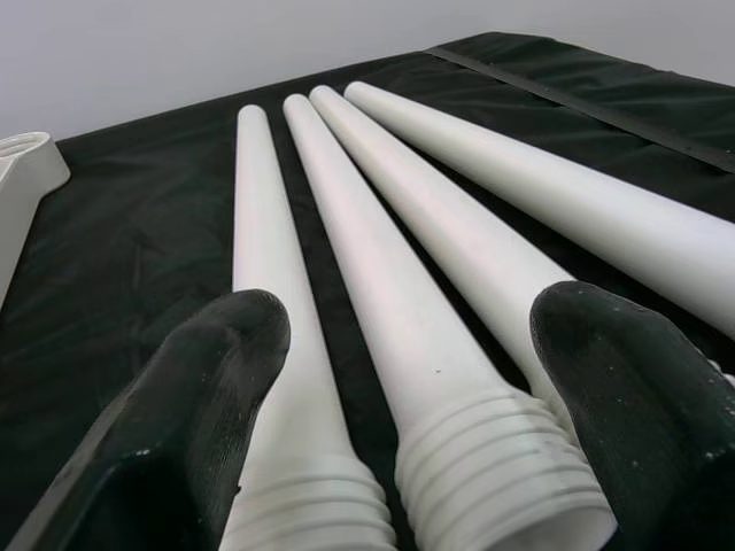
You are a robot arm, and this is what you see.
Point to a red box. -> This photo doesn't show any red box.
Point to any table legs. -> [379, 299]
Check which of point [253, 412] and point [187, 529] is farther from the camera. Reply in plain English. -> Looks like point [253, 412].
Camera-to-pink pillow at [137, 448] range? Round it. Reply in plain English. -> There isn't a pink pillow in this view.
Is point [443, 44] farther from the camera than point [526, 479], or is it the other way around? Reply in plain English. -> Point [443, 44] is the farther one.
